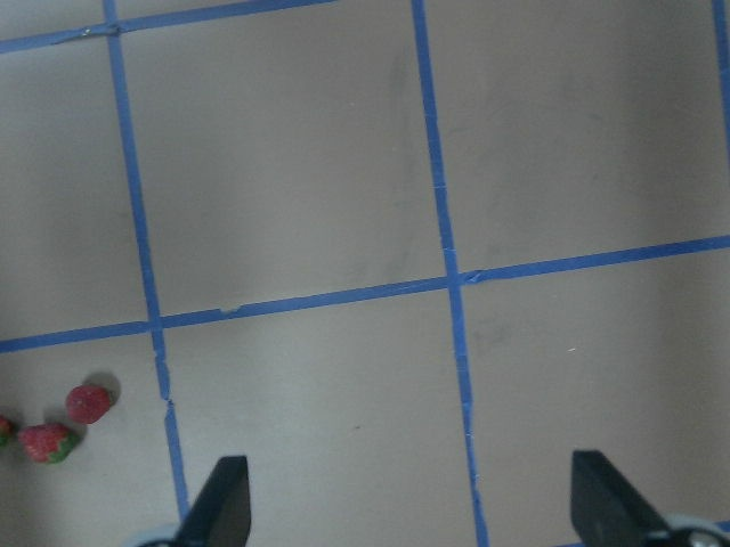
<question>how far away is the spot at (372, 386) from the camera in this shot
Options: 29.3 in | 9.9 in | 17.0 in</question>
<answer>17.0 in</answer>
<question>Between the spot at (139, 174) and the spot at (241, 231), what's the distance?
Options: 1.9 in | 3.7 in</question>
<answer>3.7 in</answer>
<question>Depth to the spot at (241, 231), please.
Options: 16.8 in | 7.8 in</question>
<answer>16.8 in</answer>
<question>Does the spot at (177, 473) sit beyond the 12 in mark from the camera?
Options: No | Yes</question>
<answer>Yes</answer>
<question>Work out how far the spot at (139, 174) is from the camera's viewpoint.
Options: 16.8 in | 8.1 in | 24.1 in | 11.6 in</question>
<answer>16.8 in</answer>
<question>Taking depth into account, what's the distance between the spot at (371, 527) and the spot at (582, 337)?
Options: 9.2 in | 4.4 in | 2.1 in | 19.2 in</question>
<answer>9.2 in</answer>
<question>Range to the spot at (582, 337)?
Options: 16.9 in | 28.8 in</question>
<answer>16.9 in</answer>
